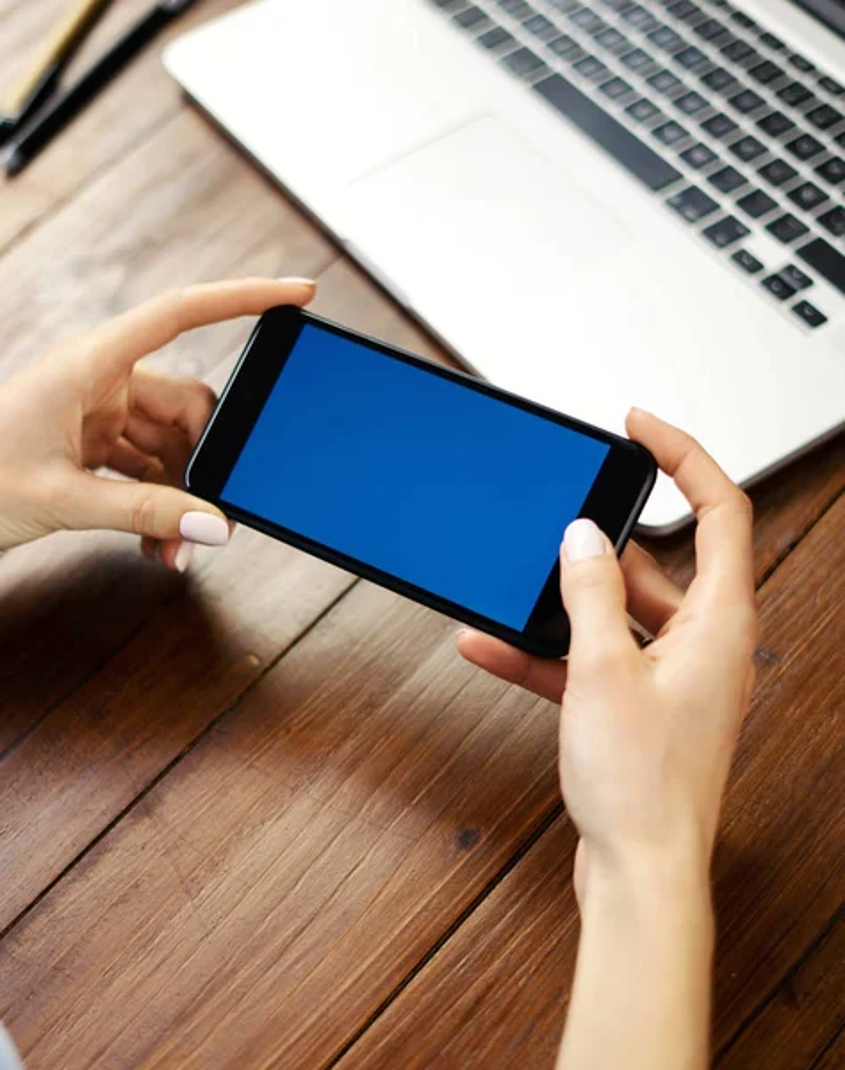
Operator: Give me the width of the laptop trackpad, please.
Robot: 84 mm wide.
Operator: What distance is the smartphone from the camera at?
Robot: The depth is 606 mm.
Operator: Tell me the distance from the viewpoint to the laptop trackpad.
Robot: 688 mm.
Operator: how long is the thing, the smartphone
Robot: 160 mm.
